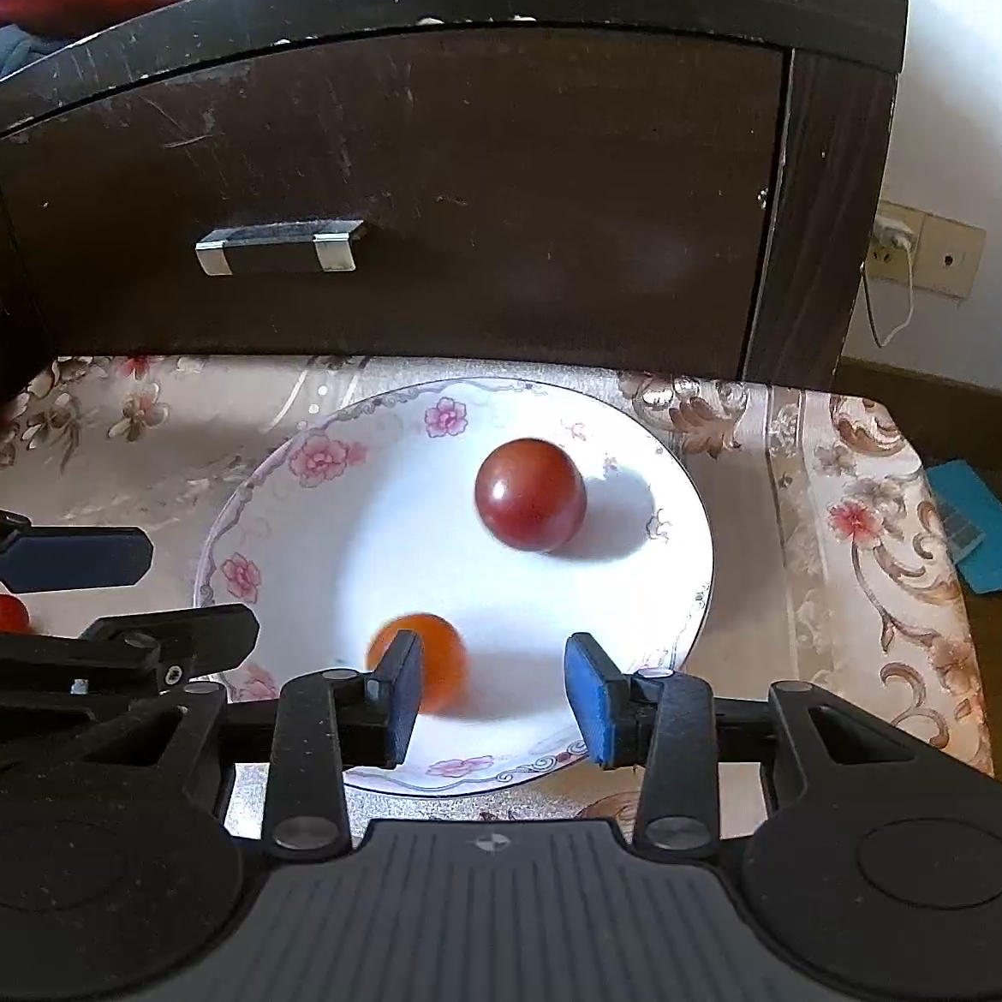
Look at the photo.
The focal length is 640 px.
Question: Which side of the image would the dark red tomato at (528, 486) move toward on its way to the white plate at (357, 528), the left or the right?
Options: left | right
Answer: left

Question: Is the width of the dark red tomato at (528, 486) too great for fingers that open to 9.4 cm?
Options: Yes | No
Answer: No

